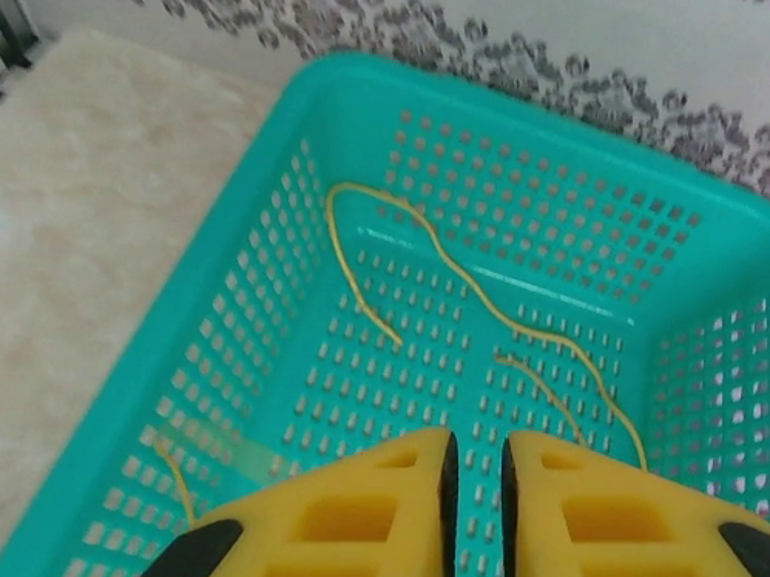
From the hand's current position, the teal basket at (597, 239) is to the right.
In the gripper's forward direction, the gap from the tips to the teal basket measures 23.3 cm.
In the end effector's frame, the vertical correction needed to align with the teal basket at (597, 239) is 7.7 cm down.
